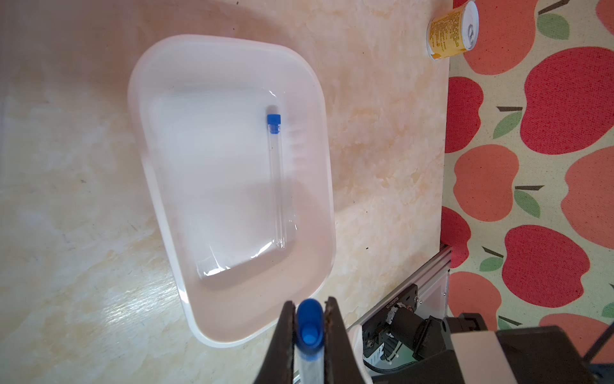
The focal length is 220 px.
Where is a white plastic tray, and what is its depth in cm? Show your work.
Position in the image: (208, 84)
Endpoints: (153, 204), (329, 159)
Span in pixels = √((329 − 153)² + (204 − 159)²) = 182 px
Physical span ≈ 16.1 cm
Depth = focal length × physical span / span in pixels = 220 × 16.1 / 182 = 19.5 cm
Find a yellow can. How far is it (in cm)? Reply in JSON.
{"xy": [452, 29], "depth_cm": 39.6}
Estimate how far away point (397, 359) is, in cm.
43.7
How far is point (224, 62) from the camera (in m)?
0.184
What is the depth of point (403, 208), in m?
0.463
